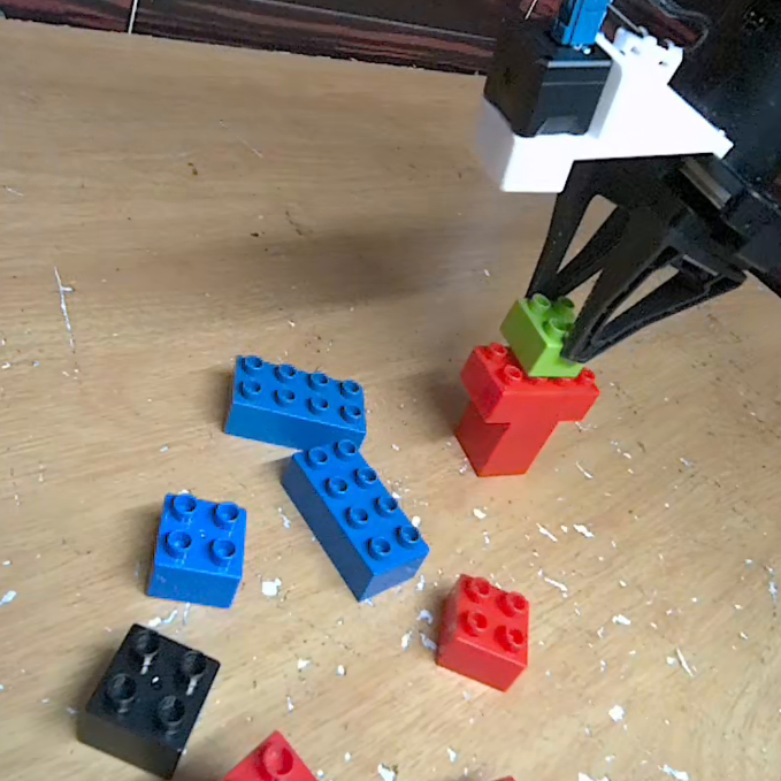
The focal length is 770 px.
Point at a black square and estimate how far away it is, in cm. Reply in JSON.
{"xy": [143, 707], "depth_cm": 23.2}
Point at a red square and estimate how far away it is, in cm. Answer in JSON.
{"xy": [488, 617], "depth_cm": 30.7}
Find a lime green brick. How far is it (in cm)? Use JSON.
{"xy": [542, 320], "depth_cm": 34.8}
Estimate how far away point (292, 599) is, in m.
0.303
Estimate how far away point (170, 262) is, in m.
0.419
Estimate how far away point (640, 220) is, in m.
0.303
